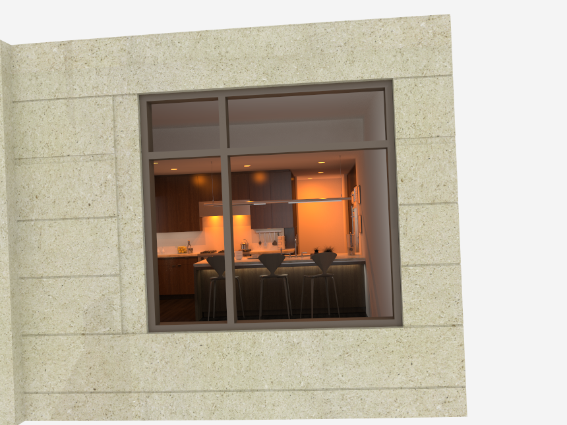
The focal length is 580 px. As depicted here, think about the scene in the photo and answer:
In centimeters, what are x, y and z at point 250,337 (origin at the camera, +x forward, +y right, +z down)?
(523, -30, 112)

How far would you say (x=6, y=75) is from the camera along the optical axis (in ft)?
17.7

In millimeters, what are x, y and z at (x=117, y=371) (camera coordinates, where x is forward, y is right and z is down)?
(5343, -1525, 1462)

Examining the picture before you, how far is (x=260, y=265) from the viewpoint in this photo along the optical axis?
9.20 meters

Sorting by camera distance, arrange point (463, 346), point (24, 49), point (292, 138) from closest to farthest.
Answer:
point (463, 346), point (24, 49), point (292, 138)

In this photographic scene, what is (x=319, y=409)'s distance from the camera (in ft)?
17.0

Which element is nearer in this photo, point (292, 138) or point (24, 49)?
point (24, 49)

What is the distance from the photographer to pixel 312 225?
1598 centimetres

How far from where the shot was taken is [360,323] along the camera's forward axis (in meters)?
5.24

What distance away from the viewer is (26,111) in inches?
214

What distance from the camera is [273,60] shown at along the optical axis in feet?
17.1

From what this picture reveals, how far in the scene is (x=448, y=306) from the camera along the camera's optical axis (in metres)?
5.11

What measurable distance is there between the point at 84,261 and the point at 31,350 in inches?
38.6

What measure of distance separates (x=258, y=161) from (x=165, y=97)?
482 cm

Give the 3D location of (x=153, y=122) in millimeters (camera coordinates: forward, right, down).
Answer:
(8151, -1816, -1260)

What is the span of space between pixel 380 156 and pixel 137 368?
3359mm

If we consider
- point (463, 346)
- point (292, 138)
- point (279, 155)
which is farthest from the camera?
point (279, 155)

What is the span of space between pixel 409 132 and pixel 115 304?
3.08 m

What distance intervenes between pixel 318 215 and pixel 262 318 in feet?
22.9

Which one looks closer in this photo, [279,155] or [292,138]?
[292,138]

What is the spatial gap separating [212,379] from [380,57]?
323 centimetres

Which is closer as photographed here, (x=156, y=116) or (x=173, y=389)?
(x=173, y=389)

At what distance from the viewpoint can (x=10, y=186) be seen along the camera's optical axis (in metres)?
5.37
